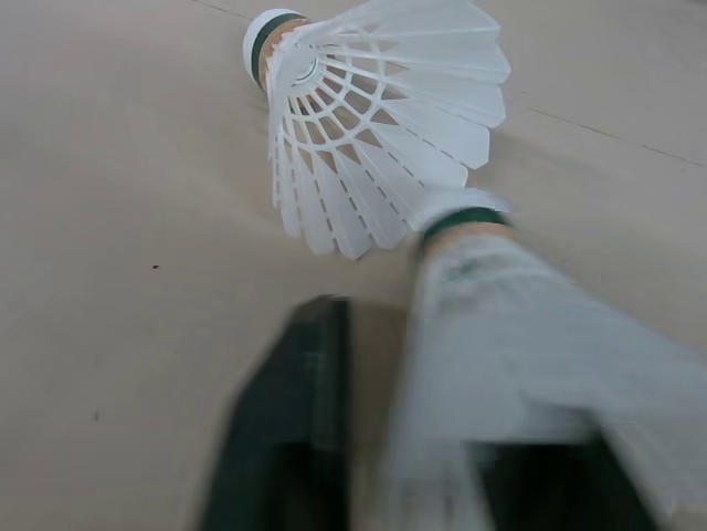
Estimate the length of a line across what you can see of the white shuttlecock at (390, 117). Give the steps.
Physical size ≈ 7.1 cm
Edges: (270, 143), (502, 94)
Size in pixels = √((502 − 270)² + (143 − 94)²) = 237 px
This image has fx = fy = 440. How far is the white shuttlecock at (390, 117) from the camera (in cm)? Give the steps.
Depth = focal length × physical size ÷ size in pixels = 440 × 7.1 ÷ 237 = 13.2 cm
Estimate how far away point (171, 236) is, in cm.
10.8
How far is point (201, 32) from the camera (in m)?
0.148
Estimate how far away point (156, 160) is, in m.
0.120
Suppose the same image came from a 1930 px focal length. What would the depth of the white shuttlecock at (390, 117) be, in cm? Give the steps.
Depth = focal length × physical size ÷ size in pixels = 1930 × 7.1 ÷ 237 = 57.8 cm
